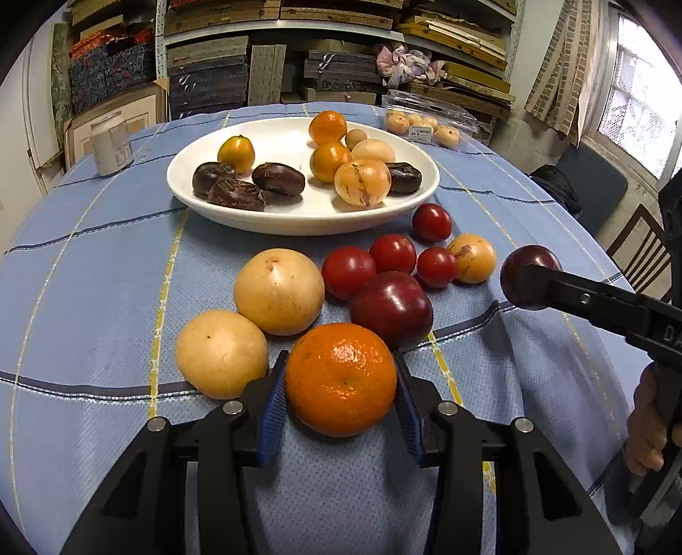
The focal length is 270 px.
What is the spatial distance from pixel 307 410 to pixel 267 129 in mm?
331

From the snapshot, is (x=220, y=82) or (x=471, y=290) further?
(x=220, y=82)

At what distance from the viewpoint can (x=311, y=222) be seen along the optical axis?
148 mm

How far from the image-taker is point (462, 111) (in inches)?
15.31

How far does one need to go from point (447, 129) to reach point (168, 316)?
0.50m

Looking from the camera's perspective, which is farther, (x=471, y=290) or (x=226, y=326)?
(x=471, y=290)

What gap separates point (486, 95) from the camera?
1.07m

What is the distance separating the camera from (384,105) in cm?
38.6

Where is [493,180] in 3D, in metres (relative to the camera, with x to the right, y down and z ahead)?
(0.236, -0.153, 0.344)

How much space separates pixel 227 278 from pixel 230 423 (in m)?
0.11

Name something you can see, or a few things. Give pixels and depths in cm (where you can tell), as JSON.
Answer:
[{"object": "tan fruit", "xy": [472, 258], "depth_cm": 16.5}, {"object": "white oval plate", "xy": [239, 222], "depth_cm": 15.5}, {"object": "pale can", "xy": [110, 142]}, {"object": "blue checked cloth", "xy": [102, 298]}, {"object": "large orange", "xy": [340, 378], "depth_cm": 8.7}]

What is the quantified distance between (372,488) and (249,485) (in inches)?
2.13

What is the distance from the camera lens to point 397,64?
3.179ft

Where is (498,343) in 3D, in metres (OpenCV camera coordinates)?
(0.102, 0.042, 0.147)

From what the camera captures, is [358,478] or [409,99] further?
[409,99]

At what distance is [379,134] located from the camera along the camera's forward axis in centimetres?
30.2

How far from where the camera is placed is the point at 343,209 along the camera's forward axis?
208 mm

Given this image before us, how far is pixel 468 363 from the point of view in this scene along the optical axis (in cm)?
13.7
